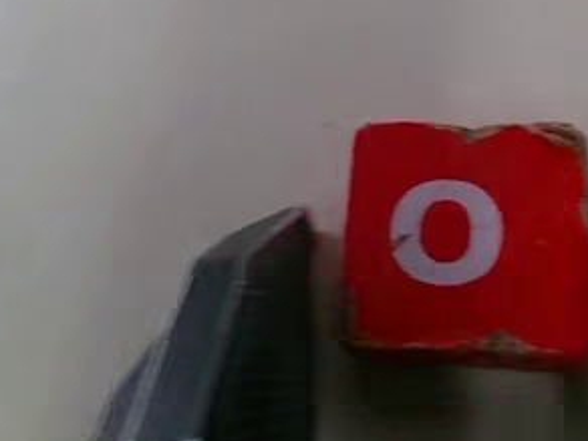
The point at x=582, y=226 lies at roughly 9.4 cm from the camera.
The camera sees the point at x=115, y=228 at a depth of 11.7 cm.
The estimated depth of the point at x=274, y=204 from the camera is 11.5 cm.
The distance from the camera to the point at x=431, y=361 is 10.7 cm.
